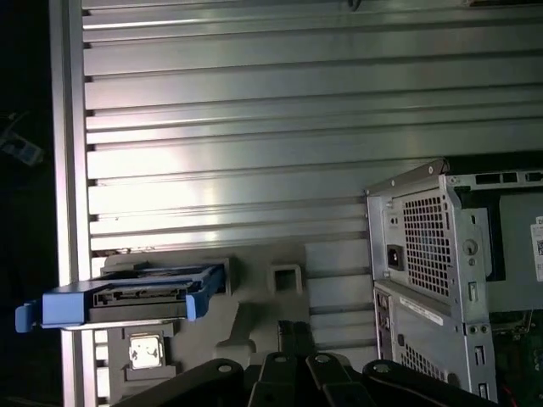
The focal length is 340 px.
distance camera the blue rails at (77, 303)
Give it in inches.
8.3
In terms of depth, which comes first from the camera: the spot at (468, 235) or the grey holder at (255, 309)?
spot at (468, 235)
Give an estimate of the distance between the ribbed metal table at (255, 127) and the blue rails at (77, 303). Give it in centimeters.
25.0
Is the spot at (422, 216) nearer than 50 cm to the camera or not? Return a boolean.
True
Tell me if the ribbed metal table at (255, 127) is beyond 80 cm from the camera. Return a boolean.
False
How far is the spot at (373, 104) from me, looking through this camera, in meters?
0.383
